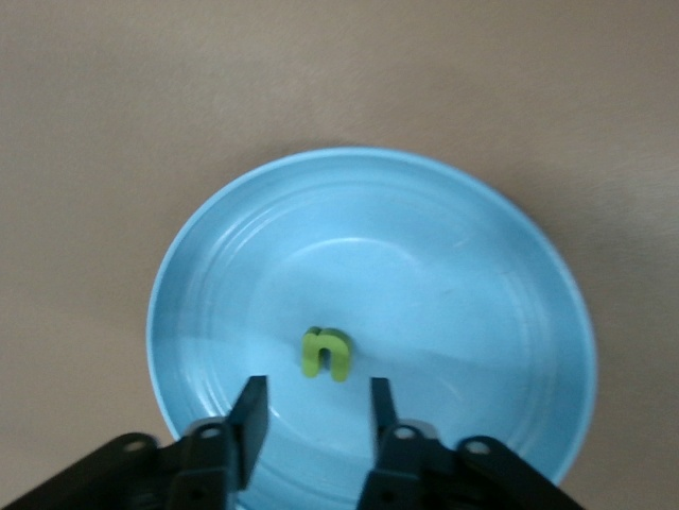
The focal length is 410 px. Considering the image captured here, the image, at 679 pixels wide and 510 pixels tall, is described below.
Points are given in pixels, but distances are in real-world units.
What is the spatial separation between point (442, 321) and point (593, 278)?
0.068 m

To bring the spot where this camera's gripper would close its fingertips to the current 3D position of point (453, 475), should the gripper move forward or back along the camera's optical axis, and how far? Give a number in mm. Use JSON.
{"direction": "back", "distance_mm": 58}

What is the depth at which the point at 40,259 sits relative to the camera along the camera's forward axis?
228mm

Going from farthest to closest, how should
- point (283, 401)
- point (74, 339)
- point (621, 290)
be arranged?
point (74, 339) > point (283, 401) > point (621, 290)

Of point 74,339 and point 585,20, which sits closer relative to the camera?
point 585,20

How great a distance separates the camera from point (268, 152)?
19.2cm

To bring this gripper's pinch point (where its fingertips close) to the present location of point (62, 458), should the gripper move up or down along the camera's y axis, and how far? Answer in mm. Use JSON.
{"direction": "down", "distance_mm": 65}

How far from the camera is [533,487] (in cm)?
9.3

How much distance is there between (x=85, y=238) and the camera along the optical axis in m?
0.220

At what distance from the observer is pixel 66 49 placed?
0.196 metres

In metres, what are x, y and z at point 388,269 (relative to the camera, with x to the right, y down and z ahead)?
(0.021, 0.005, 0.191)

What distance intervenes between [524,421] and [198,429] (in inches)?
5.68

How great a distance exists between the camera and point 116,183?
209 mm

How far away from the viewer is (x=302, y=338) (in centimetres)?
20.5

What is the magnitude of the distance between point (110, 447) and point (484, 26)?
19.5 cm

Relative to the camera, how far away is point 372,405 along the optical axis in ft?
0.459

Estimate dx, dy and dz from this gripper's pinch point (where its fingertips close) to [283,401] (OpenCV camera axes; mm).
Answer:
(-21, 12, 52)

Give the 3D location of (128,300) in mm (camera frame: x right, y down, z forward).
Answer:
(-117, 22, 224)

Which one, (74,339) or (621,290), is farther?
(74,339)

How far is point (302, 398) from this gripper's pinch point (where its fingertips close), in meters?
0.052

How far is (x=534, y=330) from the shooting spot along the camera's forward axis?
0.178 m

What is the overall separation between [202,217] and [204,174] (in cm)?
3.2

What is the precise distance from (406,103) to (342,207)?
2.07 inches

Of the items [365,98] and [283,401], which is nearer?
[365,98]

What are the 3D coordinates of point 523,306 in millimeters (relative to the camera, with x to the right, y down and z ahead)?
(78, 20, 177)

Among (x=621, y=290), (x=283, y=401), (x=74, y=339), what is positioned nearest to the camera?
(x=621, y=290)

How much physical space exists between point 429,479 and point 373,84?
151 mm
